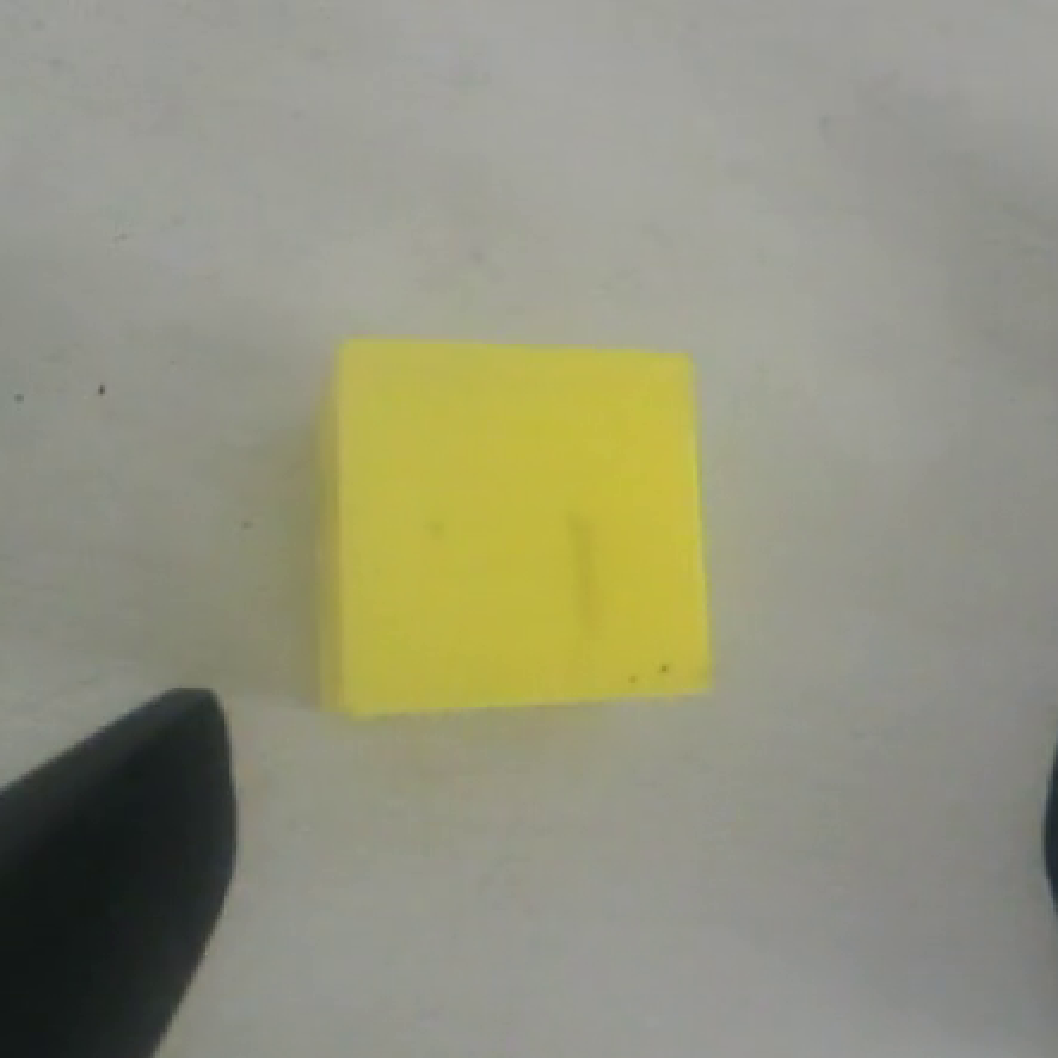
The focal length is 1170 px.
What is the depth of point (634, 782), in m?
0.240
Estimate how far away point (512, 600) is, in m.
0.184
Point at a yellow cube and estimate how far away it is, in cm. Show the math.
Position in the image: (512, 526)
Endpoints: (328, 527), (703, 527)
Apparent span = 703 - 328 = 375 px
Real span ~ 6.0 cm
Depth = focal length * real span / apparent span = 1170 * 6.0 / 375 = 18.7 cm
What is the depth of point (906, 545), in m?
0.269
